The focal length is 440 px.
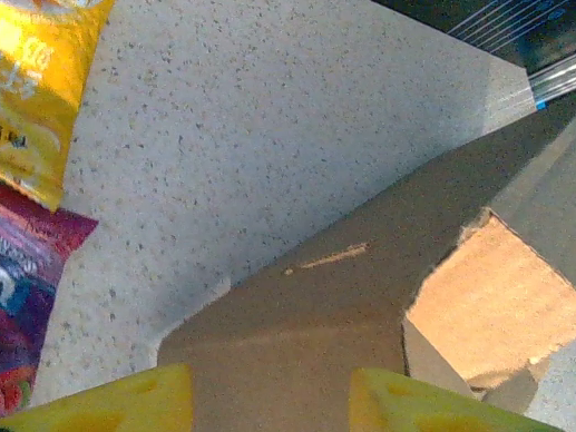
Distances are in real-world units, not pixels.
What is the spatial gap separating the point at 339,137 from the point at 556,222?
22.3 cm

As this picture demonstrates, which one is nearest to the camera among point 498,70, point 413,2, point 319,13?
point 319,13

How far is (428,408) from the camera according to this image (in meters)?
0.071

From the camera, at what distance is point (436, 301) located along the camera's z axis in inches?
6.17

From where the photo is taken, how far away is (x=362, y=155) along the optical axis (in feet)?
1.246

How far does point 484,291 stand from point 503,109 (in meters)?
0.536

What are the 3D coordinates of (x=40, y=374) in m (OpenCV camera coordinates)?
(-0.112, 0.072, 0.187)

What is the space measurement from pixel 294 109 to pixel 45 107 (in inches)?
7.22

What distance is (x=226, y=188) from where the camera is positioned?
0.280 meters

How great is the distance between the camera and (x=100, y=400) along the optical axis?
0.070 metres

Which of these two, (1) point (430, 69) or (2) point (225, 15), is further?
(1) point (430, 69)

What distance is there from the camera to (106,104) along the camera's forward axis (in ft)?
0.794

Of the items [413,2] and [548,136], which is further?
[413,2]

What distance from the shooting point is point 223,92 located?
0.981 ft

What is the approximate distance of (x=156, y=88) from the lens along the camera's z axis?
0.873 feet

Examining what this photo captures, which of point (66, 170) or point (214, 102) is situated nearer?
point (66, 170)

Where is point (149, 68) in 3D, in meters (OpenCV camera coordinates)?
(-0.086, -0.092, 0.267)

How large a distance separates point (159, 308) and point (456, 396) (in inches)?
7.30

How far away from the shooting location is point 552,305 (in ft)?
0.459

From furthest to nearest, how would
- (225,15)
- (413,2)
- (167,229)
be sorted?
(413,2), (225,15), (167,229)

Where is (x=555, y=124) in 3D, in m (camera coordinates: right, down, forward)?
(0.147, -0.051, 0.247)

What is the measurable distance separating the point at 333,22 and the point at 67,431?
1.336 ft

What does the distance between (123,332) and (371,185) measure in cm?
23.9
